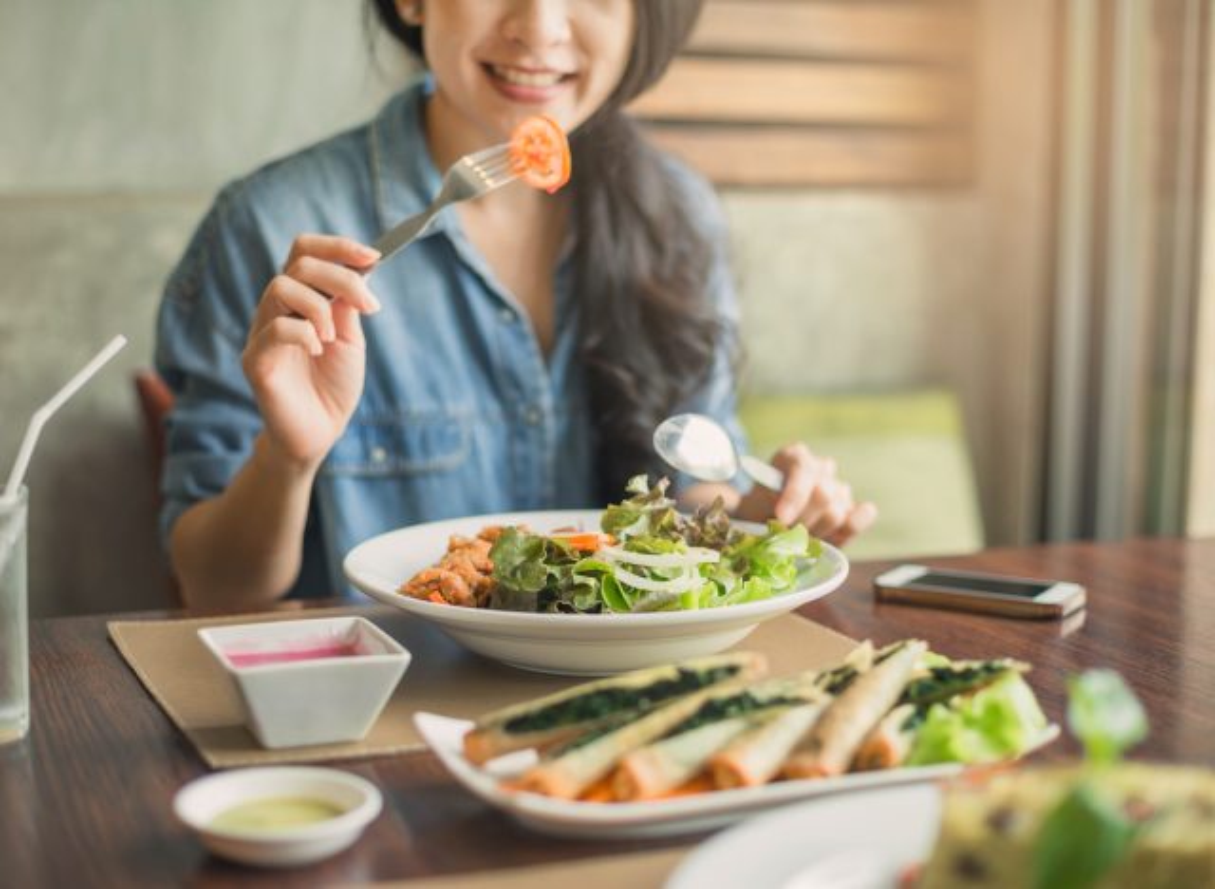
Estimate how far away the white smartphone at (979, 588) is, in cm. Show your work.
Edges: (874, 580), (1085, 605)
Physical span across the line of sight ≈ 20.0 cm
Span in pixels = √((1085 − 874)² + (605 − 580)²) = 212 px
Focal length ≈ 1500 px
Depth = focal length × physical span ÷ span in pixels = 1500 × 20.0 ÷ 212 = 141.5 cm
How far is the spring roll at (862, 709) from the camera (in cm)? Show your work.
Edges: (915, 640), (805, 778)
Physical span across the line of sight ≈ 10.4 cm
Span in pixels = √((915 − 805)² + (778 − 640)²) = 176 px
Depth = focal length × physical span ÷ span in pixels = 1500 × 10.4 ÷ 176 = 88.6 cm
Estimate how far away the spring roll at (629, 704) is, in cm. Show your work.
Edges: (464, 752), (760, 655)
Physical span across the line of sight ≈ 18.2 cm
Span in pixels = √((760 − 464)² + (752 − 655)²) = 311 px
Depth = focal length × physical span ÷ span in pixels = 1500 × 18.2 ÷ 311 = 87.8 cm
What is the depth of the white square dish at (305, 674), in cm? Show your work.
Edges: (223, 669), (411, 654)
Physical span across the line of sight ≈ 12.2 cm
Span in pixels = √((411 − 223)² + (669 − 654)²) = 189 px
Depth = focal length × physical span ÷ span in pixels = 1500 × 12.2 ÷ 189 = 96.8 cm
